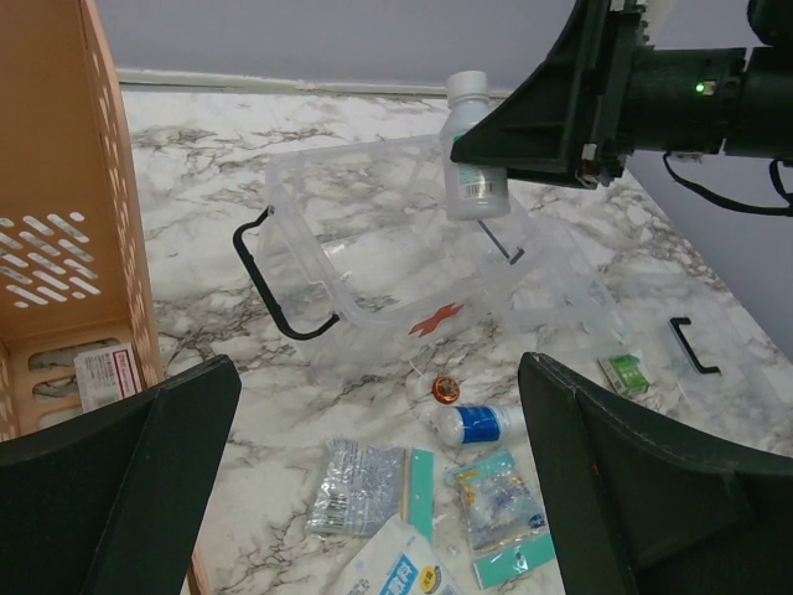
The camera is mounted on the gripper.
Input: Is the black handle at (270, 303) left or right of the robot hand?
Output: Left, as far as I can tell.
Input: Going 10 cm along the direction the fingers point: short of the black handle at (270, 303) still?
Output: Yes
